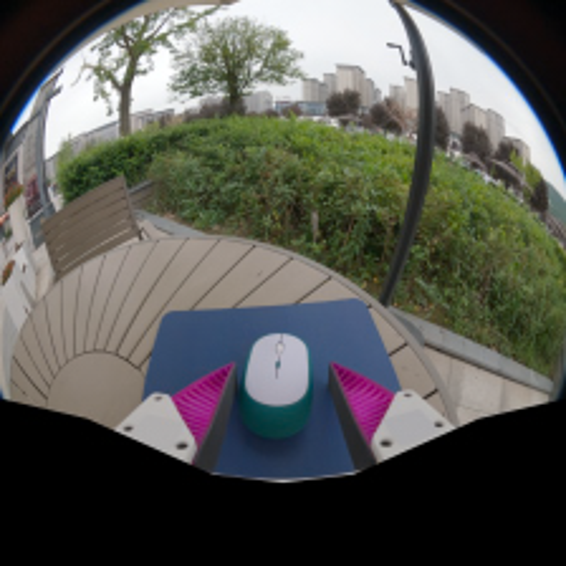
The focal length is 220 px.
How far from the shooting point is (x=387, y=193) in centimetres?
107.2

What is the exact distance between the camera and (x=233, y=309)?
257 millimetres

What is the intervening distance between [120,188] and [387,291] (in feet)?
3.65

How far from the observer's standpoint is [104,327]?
0.23 m

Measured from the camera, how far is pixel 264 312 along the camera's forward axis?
25.5 centimetres

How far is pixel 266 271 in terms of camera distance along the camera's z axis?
319 mm

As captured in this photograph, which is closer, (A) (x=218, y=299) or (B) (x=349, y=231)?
(A) (x=218, y=299)

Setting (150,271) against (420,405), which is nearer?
(420,405)

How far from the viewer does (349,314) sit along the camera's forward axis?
250 millimetres

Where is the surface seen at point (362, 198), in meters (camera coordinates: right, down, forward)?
(0.460, -0.487, 1.163)

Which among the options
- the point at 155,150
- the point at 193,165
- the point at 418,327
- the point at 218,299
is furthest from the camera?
the point at 155,150

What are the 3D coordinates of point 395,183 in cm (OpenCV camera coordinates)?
(63.4, -56.1, 104.4)

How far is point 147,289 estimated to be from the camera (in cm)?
28.7

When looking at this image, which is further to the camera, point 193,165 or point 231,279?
point 193,165

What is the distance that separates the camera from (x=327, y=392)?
0.18m

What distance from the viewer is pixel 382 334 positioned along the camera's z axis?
0.23 metres

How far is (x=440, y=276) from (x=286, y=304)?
125.5 centimetres

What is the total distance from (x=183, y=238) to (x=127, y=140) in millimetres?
3101

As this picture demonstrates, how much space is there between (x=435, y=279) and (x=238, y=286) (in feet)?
4.18

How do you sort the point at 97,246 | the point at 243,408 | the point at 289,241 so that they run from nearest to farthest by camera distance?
1. the point at 243,408
2. the point at 97,246
3. the point at 289,241

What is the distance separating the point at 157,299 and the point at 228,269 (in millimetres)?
115

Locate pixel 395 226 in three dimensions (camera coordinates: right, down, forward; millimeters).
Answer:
(645, -323, 1129)

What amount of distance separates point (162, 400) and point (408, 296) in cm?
140.6
